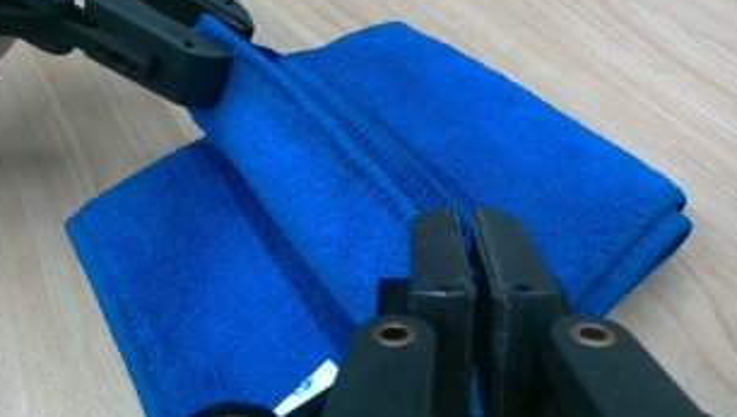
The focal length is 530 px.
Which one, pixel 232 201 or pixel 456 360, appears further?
pixel 232 201

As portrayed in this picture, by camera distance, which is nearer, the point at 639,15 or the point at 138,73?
the point at 138,73

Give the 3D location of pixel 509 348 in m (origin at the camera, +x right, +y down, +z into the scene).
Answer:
(0.020, 0.020, 0.073)

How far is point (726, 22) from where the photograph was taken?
0.217 metres

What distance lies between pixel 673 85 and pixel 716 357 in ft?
0.376

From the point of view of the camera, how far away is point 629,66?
8.34 inches

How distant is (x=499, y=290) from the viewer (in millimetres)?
75

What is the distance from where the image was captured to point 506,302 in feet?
0.237

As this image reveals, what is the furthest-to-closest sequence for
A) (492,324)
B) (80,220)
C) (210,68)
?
(80,220) > (210,68) > (492,324)

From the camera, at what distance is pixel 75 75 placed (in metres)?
0.283

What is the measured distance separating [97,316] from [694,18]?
270 mm

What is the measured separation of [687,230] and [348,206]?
0.093m

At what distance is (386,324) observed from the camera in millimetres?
71

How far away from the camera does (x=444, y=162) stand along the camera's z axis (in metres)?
0.168

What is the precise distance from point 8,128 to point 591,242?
0.880ft

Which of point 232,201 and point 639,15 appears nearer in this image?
point 232,201

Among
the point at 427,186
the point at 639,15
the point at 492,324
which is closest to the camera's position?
the point at 492,324

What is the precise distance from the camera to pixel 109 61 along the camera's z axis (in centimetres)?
15.8

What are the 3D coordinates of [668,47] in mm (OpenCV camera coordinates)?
(129, -70, 214)

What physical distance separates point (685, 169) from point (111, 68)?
0.618 feet

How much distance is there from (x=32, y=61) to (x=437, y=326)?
309 millimetres

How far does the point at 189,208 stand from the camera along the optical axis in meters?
0.186

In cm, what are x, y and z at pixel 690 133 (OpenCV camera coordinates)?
(12.0, -2.8, 18.4)
